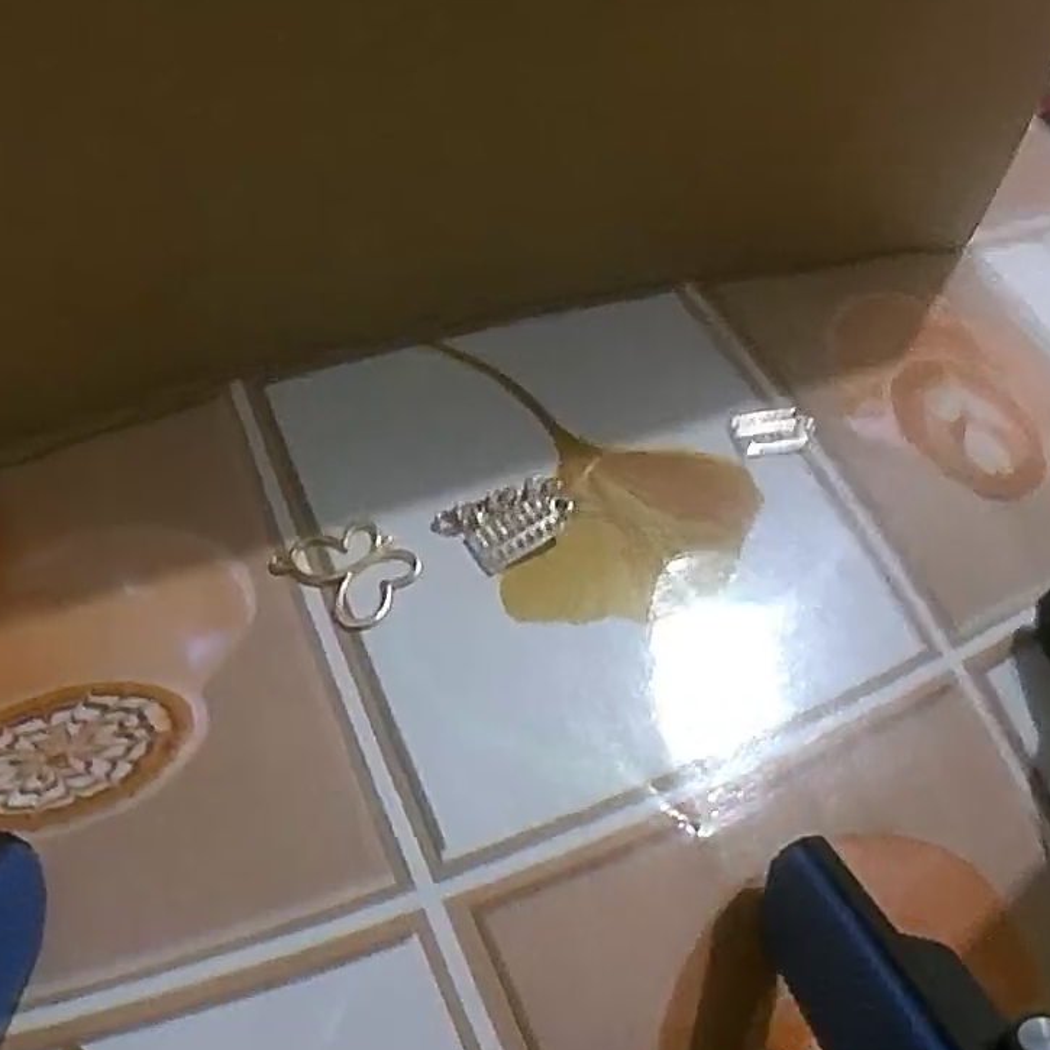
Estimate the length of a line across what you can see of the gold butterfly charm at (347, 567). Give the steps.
Actual span ~ 1.8 cm
Edges: (307, 535), (391, 601)
Apparent span = sqrt((391 - 307)**2 + (601 - 535)**2) = 107 px
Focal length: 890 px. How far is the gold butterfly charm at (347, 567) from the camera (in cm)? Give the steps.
Distance from the camera = focal length * actual span / apparent span = 890 * 1.8 / 107 = 15.0 cm
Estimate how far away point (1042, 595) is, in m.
0.140
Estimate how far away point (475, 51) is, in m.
0.111
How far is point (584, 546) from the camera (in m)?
0.143
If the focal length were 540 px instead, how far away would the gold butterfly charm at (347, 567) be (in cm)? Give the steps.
Distance from the camera = focal length * actual span / apparent span = 540 * 1.8 / 107 = 9.1 cm
